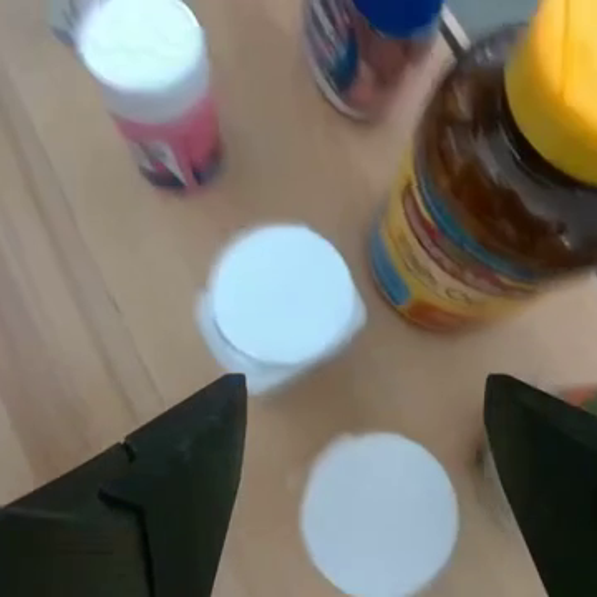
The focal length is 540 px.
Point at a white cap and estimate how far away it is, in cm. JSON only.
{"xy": [378, 499], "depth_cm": 15.7}
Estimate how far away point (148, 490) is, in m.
0.061
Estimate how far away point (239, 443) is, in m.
0.098
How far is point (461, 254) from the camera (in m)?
0.153
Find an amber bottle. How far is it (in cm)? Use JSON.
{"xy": [541, 184], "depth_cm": 12.8}
